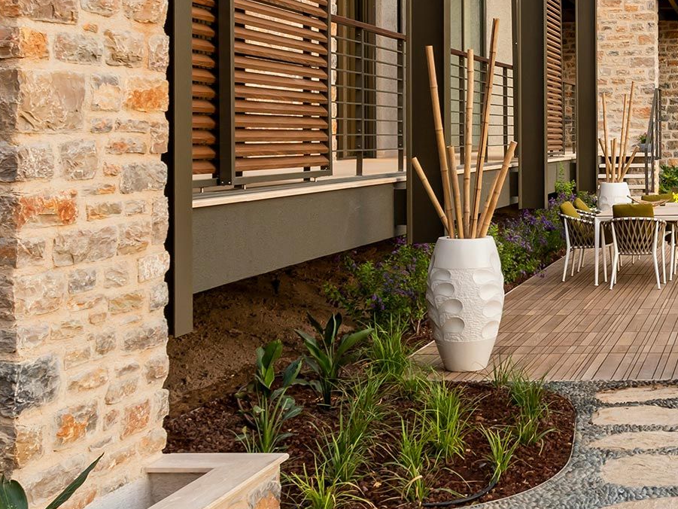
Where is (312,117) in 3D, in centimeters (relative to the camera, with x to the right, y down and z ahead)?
(-10, -69, 596)

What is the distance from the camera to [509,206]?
11.0m

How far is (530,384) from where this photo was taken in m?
5.16

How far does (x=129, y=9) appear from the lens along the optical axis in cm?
361

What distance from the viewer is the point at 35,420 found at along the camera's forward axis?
126 inches

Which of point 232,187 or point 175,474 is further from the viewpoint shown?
point 232,187

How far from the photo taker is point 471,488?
13.5 feet

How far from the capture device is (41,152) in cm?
319

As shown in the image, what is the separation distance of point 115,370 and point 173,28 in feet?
3.98

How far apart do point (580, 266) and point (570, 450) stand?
21.3 ft

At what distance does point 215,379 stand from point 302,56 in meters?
1.65

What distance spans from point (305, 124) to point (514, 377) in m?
1.62

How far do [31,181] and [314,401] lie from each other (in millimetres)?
2124

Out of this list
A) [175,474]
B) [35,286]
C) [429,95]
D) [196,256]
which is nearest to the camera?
[35,286]

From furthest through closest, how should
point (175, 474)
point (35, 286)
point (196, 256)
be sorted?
1. point (196, 256)
2. point (175, 474)
3. point (35, 286)

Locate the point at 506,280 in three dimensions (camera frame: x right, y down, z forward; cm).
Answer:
(134, 21, 898)

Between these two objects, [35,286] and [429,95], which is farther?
[429,95]

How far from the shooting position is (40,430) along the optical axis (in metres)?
3.22

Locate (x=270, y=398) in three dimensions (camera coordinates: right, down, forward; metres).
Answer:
(-0.24, 0.55, 4.52)

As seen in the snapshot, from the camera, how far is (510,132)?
11.1 m

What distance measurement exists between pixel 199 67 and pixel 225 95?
0.54 feet

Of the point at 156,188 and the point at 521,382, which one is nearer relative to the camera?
the point at 156,188

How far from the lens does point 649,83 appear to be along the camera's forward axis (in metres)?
16.1
